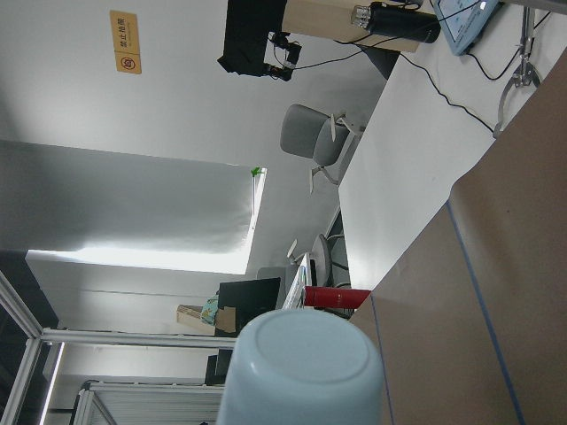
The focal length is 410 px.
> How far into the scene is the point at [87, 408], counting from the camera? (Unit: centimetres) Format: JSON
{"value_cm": 172}
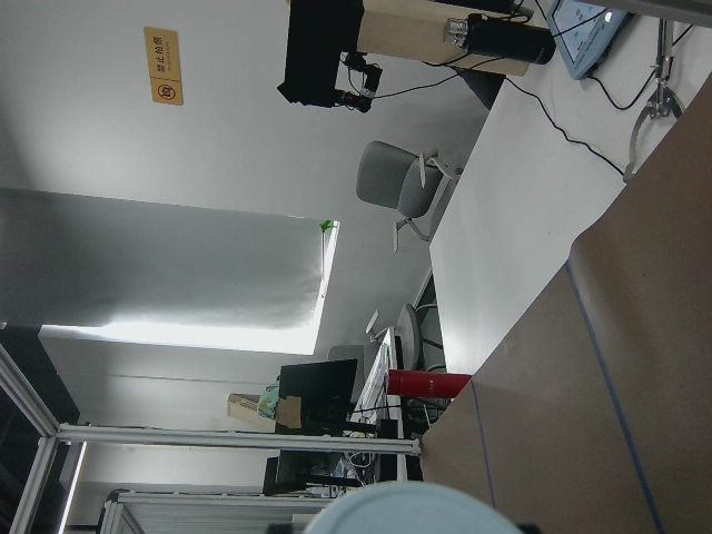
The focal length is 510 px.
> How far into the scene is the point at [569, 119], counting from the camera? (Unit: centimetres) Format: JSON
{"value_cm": 99}
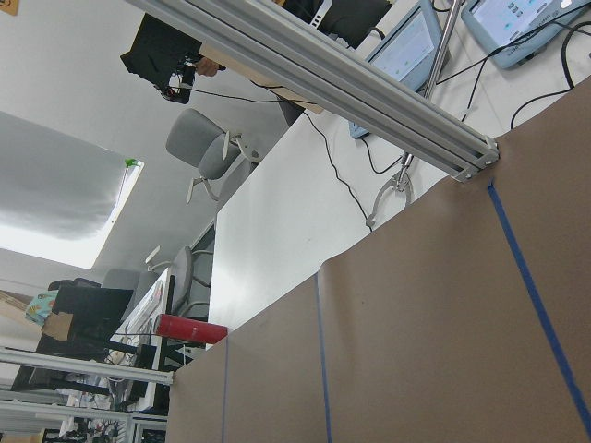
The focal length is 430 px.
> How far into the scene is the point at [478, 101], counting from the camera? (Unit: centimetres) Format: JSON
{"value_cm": 78}
